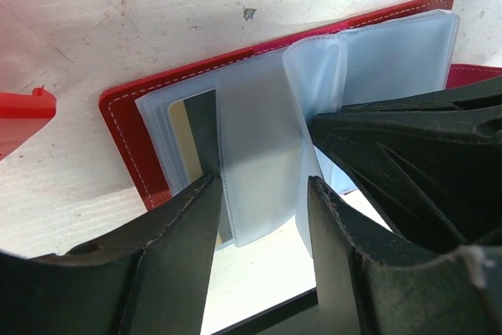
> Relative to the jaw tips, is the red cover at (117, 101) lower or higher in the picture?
In the picture, the red cover at (117, 101) appears higher than the jaw tips.
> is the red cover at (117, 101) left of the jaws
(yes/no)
Yes
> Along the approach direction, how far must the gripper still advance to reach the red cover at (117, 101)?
Along where the gripper points, the separation between its tips and the red cover at (117, 101) is 0.7 centimetres.
